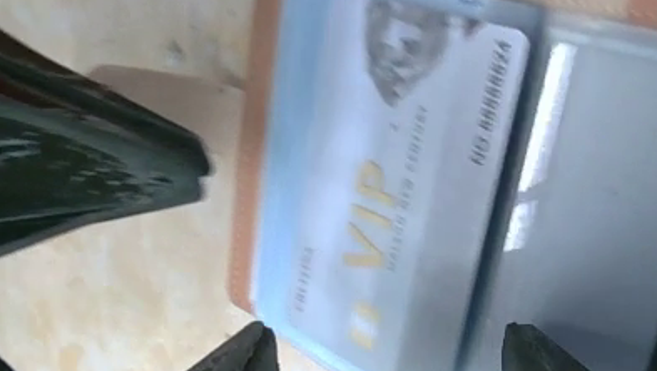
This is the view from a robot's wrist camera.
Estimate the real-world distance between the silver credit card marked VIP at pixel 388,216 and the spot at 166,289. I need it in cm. 11.3 cm.
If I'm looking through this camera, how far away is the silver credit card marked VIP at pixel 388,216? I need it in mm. 165 mm.
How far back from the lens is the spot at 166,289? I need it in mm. 250 mm.
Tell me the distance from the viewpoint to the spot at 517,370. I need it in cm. 12.8 cm.
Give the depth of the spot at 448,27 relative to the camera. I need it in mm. 150 mm.
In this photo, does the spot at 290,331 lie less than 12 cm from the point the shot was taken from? No.
